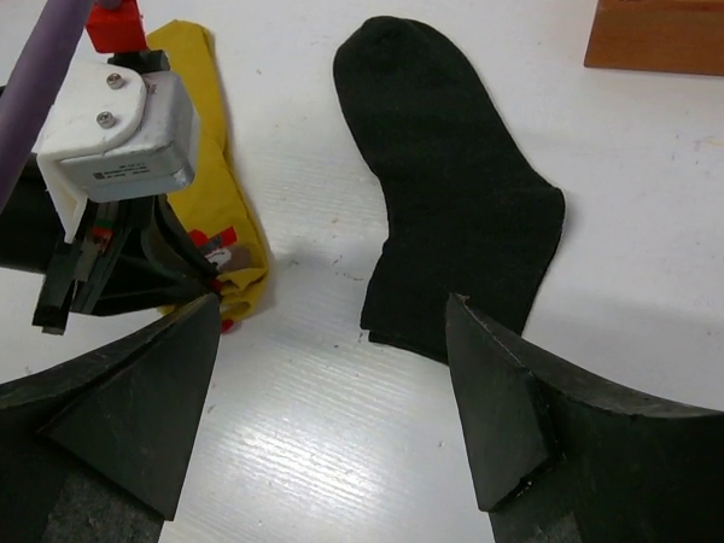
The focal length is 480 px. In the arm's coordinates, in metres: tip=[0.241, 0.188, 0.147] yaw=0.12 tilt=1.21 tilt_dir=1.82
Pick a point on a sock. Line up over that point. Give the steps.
Sock: at (476, 220)
Spot straight below the gripper: (418, 354)
Error right in the picture ≈ 0.038 m
Error up in the picture ≈ 0.075 m
Picture right, in the arm's axes = (cos(yaw), sin(yaw)) = (cos(0.12), sin(0.12)) = (0.993, 0.120)
Picture up, in the arm's axes = (-sin(yaw), cos(yaw)) = (-0.120, 0.993)
Move = error right × picture right + error up × picture up = 0.038 × (0.993, 0.120) + 0.075 × (-0.120, 0.993) = (0.029, 0.079) m
Target = tip + move = (0.241, 0.188) + (0.029, 0.079) = (0.270, 0.267) m
Length of the move = √(0.029² + 0.079²) = 0.084 m
Lined up before moving (within 0.02 m)? 0.084 ≥ 0.02, so no
